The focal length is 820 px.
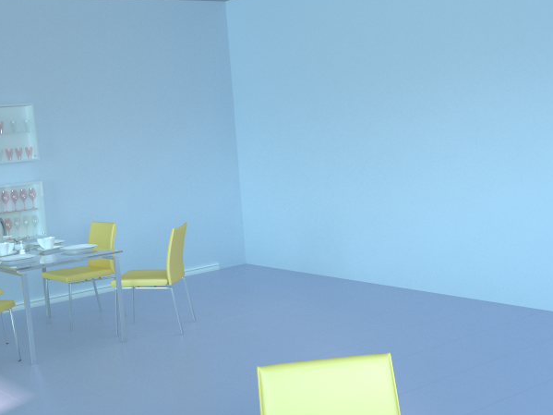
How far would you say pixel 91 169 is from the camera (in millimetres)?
6867

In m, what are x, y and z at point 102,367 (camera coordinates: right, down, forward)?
(-1.01, 0.92, 4.65)

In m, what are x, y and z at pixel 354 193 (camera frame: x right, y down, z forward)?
(0.62, -0.11, 6.63)

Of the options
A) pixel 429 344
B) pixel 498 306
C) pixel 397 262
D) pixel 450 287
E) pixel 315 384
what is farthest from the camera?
pixel 397 262

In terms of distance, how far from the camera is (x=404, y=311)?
5572mm

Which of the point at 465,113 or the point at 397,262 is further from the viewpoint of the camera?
the point at 397,262

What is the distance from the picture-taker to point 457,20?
225 inches

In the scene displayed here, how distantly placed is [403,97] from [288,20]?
148 centimetres

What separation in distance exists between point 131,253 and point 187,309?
1.28 m

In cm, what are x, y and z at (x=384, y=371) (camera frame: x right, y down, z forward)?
(27, 41, 209)

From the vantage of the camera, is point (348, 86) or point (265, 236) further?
point (265, 236)

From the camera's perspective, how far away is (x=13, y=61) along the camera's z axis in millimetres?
6394

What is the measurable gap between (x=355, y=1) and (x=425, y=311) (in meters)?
2.48

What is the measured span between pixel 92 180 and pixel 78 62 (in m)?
1.00

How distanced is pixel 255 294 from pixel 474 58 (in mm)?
2387

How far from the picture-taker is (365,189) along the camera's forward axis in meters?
6.53

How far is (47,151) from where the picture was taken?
660cm

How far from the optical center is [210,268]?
7.69 m

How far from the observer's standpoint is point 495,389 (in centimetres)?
389

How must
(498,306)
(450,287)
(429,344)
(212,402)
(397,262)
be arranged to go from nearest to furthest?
(212,402)
(429,344)
(498,306)
(450,287)
(397,262)

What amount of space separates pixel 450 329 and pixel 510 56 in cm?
179

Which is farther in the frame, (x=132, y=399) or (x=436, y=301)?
(x=436, y=301)

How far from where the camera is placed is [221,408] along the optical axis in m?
3.84
